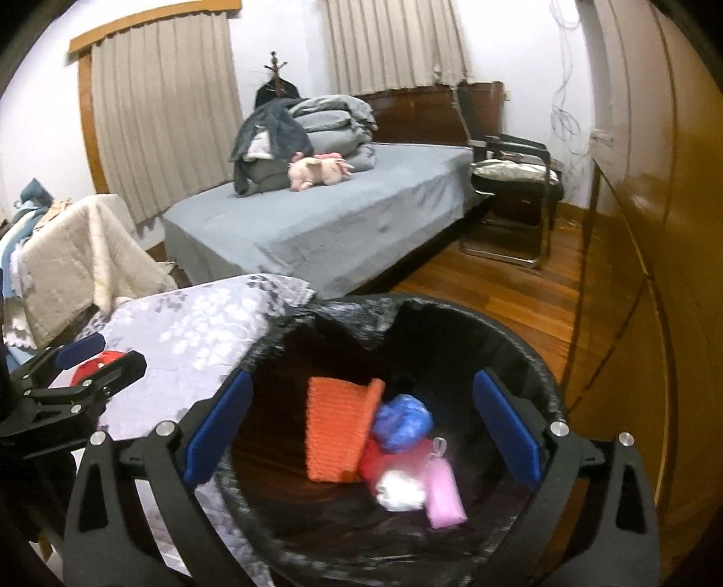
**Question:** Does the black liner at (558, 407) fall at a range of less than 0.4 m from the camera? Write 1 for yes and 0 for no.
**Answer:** 1

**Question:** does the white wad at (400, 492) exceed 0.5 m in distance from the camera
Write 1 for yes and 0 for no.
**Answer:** 0

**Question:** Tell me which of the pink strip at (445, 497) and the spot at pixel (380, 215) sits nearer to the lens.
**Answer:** The pink strip at (445, 497).

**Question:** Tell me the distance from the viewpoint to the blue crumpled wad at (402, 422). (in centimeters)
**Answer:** Roughly 31.3 cm.

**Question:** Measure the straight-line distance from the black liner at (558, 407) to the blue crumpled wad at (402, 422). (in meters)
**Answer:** Roughly 0.186 m.

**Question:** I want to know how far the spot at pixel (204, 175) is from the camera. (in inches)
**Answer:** Roughly 85.6 in.

